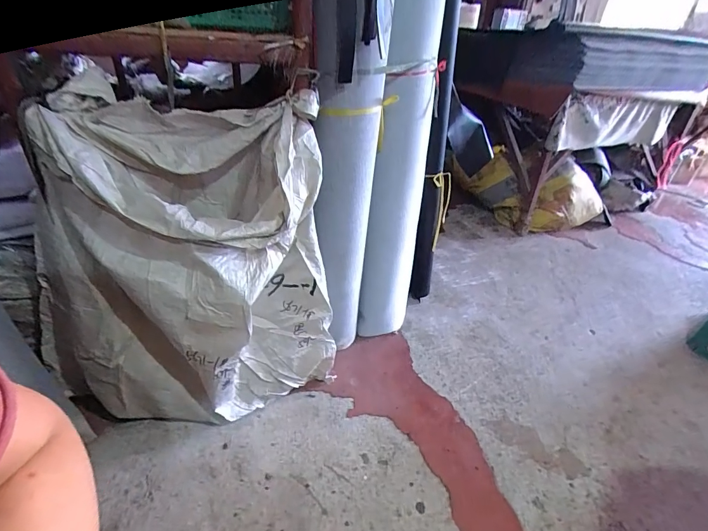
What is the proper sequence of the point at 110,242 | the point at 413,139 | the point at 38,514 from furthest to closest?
the point at 413,139 > the point at 110,242 > the point at 38,514

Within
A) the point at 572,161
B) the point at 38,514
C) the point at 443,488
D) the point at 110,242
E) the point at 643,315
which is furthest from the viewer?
the point at 572,161

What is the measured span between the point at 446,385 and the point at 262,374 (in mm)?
650

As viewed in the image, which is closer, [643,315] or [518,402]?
[518,402]

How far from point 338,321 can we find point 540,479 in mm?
772

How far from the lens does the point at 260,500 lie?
1.008m

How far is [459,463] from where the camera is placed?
1.126m

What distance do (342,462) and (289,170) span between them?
0.822m

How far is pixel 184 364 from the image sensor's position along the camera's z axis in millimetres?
1052

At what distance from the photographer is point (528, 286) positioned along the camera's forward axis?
201.2 centimetres

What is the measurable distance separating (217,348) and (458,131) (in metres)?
1.271

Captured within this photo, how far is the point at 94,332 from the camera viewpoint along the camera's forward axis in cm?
95.9

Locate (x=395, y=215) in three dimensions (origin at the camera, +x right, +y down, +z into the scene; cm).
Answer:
(13.6, -16.6, 126.6)

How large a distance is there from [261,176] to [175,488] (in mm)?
864

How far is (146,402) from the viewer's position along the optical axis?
1.098m

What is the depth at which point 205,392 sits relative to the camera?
3.503 ft

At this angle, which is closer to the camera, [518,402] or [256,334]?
[256,334]

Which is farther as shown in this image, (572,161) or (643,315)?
(572,161)

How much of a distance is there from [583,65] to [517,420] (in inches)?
76.26

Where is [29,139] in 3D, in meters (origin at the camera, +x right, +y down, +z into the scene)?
(-0.646, -0.251, 0.762)

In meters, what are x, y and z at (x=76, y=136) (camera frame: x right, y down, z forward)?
(-0.572, -0.265, 0.789)

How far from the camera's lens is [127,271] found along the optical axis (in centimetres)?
84.3

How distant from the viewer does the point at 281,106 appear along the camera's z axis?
939 millimetres
